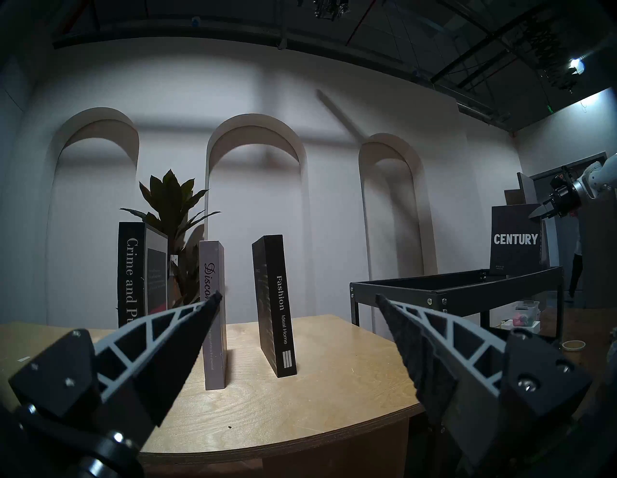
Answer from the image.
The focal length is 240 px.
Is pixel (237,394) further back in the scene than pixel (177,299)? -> No
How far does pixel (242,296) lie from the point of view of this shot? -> 1.81 metres
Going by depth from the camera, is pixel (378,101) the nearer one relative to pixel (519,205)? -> No
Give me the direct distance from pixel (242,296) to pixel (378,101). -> 2.29 metres
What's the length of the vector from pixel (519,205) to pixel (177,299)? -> 1.71 metres
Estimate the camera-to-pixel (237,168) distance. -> 1.94 metres
